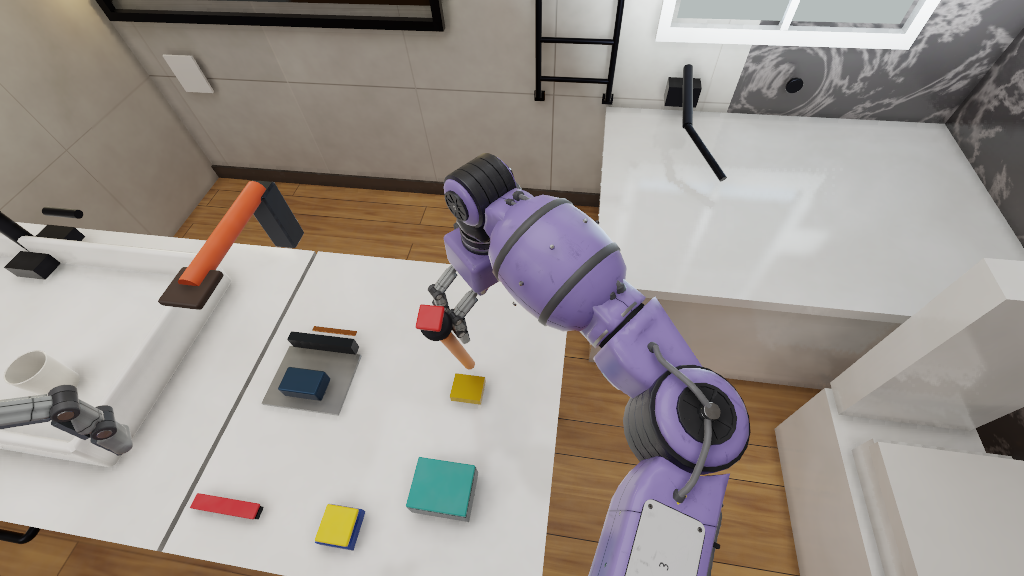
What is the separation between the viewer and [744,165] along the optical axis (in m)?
1.680

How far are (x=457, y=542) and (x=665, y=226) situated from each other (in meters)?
1.151

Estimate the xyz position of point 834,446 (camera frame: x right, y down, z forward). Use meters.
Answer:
(0.912, 0.448, 1.305)

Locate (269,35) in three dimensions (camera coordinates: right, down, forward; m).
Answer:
(-1.001, -1.043, 1.907)

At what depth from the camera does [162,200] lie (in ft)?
7.539

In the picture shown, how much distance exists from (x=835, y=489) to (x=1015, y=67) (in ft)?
4.876

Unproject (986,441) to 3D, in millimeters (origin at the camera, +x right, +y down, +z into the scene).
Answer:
(1506, 487, 1465)

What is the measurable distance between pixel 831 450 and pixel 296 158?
260.9 cm

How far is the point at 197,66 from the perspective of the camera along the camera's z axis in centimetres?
204.4

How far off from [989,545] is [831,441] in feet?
1.171

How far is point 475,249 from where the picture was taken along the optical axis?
0.595 metres

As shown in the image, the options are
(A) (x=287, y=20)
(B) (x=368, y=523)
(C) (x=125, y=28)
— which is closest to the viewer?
(B) (x=368, y=523)

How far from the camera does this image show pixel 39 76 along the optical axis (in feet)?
5.689

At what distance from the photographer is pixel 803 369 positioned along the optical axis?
1.658 metres

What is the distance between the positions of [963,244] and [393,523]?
1801 millimetres

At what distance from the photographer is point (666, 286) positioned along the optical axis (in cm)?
138.2

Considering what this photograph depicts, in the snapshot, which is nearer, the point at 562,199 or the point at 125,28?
the point at 562,199

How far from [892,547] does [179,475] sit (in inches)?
60.96

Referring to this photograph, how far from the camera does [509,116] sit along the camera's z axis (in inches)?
80.29

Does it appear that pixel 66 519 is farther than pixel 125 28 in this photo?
No

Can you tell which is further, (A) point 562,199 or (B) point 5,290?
(B) point 5,290

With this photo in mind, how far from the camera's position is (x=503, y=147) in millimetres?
2180

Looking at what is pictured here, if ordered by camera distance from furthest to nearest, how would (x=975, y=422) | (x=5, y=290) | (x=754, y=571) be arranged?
1. (x=754, y=571)
2. (x=975, y=422)
3. (x=5, y=290)
